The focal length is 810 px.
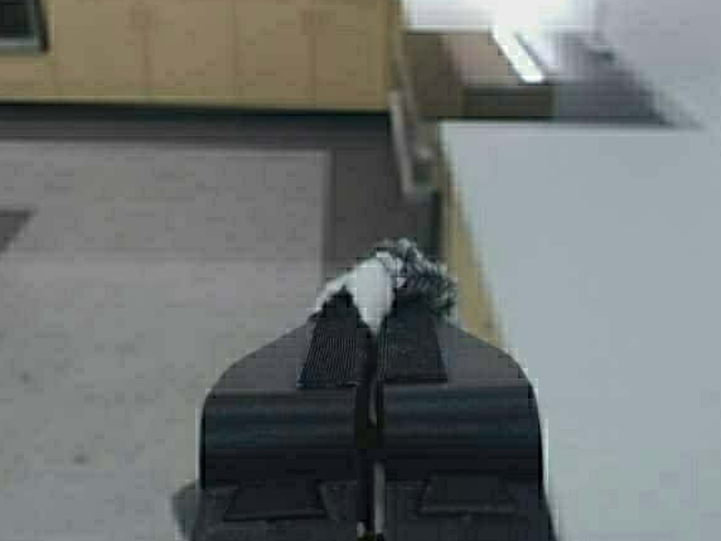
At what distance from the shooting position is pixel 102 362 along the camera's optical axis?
7.277 ft

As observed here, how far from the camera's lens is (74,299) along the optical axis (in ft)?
8.138

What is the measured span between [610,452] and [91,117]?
11.145 ft

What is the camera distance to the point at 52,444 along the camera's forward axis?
6.399 ft

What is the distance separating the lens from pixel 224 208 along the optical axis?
9.801ft

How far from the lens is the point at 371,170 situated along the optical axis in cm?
325.9

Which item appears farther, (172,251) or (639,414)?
(172,251)

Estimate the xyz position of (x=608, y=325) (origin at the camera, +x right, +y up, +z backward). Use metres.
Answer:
(0.322, -0.073, -1.047)

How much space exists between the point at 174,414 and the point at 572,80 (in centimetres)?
128.6

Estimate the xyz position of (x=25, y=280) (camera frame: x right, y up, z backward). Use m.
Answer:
(-1.027, -0.030, -2.568)

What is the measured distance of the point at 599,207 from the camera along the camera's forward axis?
1.350m

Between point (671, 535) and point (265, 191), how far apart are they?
2.515m

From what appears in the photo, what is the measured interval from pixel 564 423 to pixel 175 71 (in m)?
3.076

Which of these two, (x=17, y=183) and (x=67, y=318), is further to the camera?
(x=17, y=183)

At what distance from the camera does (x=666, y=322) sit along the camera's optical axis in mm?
1052

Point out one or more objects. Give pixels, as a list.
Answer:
- cloth (390, 278)

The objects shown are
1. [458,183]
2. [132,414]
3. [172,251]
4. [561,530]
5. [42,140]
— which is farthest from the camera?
[42,140]

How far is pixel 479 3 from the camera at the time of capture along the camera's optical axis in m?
2.679
